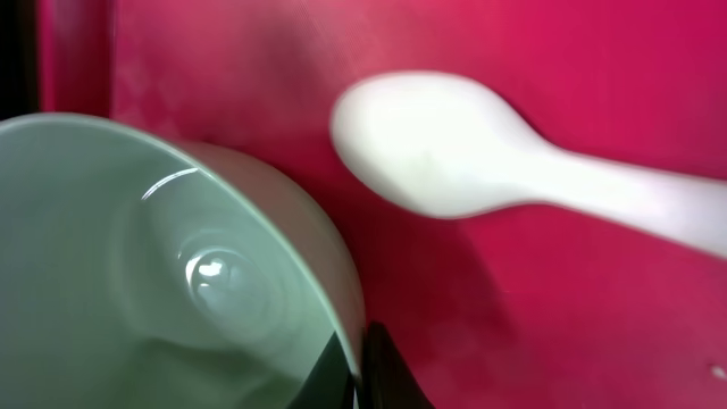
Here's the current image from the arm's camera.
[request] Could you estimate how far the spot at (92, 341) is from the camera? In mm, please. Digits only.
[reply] 129
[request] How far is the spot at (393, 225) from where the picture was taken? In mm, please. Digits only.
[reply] 107
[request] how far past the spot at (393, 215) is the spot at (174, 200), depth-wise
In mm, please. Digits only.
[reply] 25
